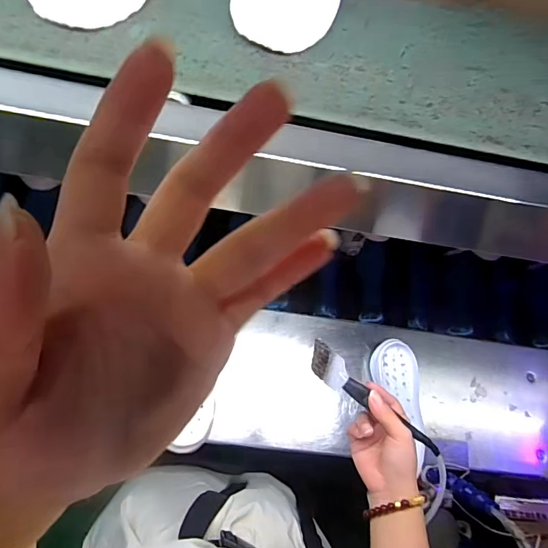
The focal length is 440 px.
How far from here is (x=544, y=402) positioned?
2.626 ft

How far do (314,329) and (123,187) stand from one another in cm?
64.4

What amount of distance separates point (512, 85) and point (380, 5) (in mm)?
161

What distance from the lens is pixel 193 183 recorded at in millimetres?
138

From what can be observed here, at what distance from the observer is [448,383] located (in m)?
0.758

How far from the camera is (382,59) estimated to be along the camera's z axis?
46.2 centimetres

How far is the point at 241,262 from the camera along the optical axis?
142 mm

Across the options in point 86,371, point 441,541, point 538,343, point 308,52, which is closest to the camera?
point 86,371

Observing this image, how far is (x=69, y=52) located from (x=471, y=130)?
37.8cm

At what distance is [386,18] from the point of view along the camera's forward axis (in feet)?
1.584

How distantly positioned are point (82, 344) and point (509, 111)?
19.38 inches

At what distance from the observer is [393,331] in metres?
0.761

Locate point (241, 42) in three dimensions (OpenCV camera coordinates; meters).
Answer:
(-0.031, -0.214, 0.428)

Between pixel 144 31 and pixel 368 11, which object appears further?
pixel 368 11

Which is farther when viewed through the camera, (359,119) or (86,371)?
(359,119)

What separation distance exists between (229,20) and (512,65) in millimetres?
296

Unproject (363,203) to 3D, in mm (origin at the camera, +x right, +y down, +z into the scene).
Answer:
(171, -132, 864)

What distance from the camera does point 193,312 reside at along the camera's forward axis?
143mm

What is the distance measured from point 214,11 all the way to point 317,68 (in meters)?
0.112

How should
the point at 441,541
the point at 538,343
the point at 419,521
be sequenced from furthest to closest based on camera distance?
1. the point at 538,343
2. the point at 441,541
3. the point at 419,521

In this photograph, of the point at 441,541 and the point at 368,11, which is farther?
the point at 441,541

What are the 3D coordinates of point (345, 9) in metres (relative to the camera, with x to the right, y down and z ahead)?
(0.071, -0.267, 0.472)

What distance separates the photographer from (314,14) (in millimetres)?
457
